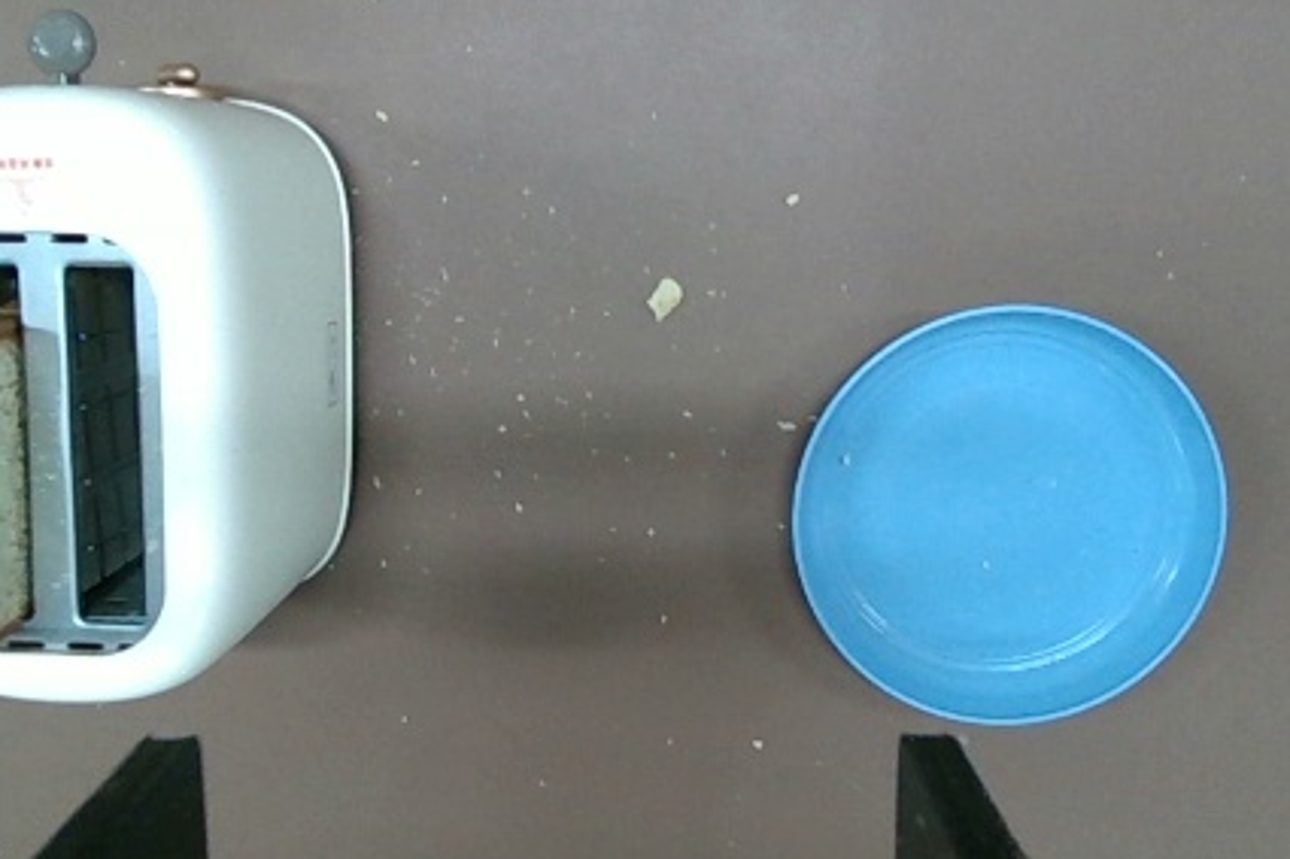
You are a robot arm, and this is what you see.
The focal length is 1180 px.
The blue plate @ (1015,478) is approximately 19.5 cm in width.
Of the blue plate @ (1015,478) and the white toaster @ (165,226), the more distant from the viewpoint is the blue plate.
